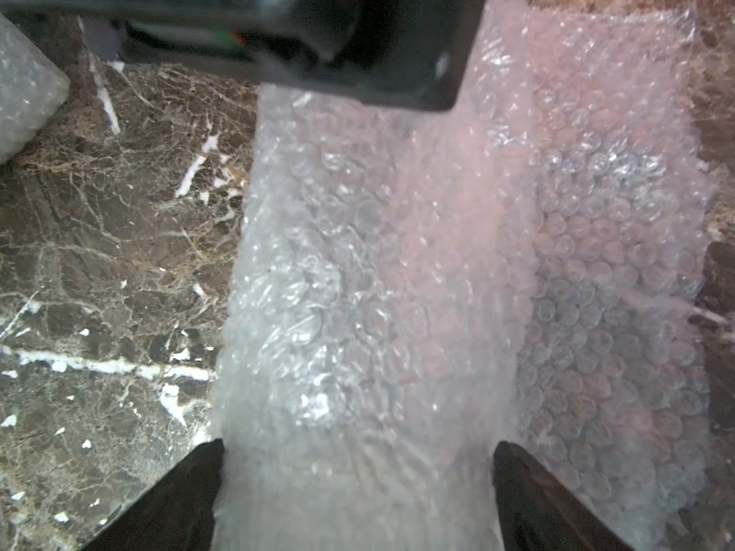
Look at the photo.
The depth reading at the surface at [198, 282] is 0.162 metres.
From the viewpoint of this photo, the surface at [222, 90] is 0.182 metres away.
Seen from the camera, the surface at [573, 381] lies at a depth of 0.147 metres.
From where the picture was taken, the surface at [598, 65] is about 0.170 metres away.
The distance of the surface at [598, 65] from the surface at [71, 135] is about 0.301 metres.
